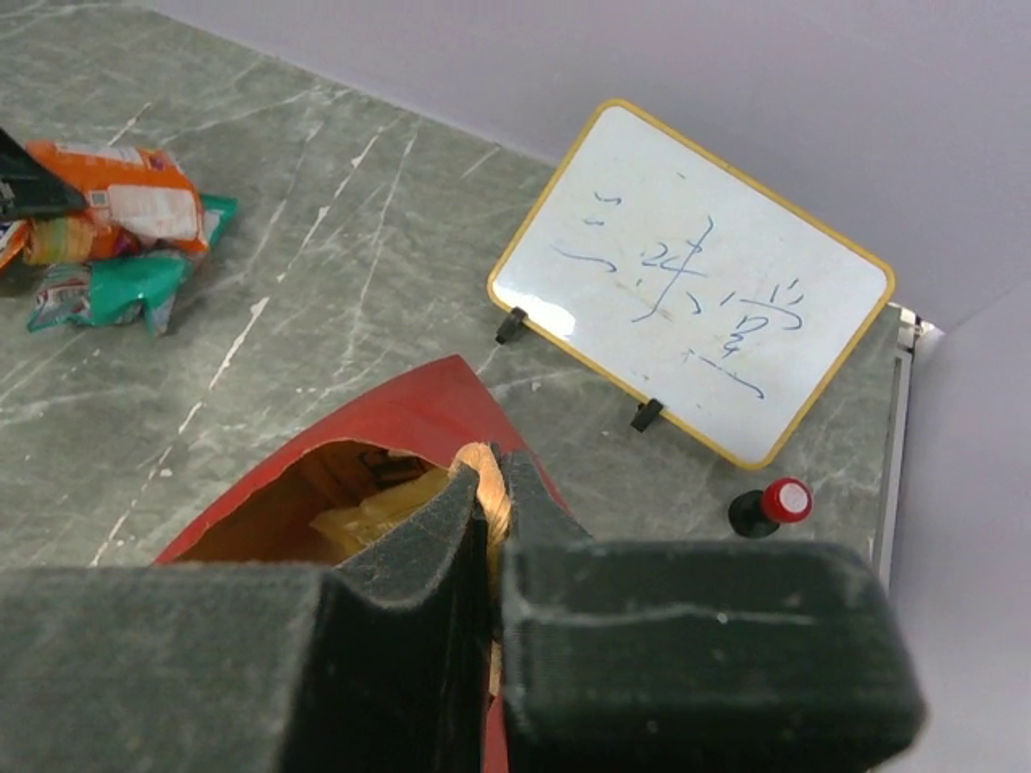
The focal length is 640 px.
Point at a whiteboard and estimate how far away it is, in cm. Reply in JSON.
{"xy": [703, 293], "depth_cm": 55.3}
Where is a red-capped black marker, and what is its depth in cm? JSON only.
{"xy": [785, 503], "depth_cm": 49.3}
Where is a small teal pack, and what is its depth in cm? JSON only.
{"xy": [116, 290], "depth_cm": 50.8}
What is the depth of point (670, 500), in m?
0.559
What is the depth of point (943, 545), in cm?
55.6
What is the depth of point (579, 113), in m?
0.633
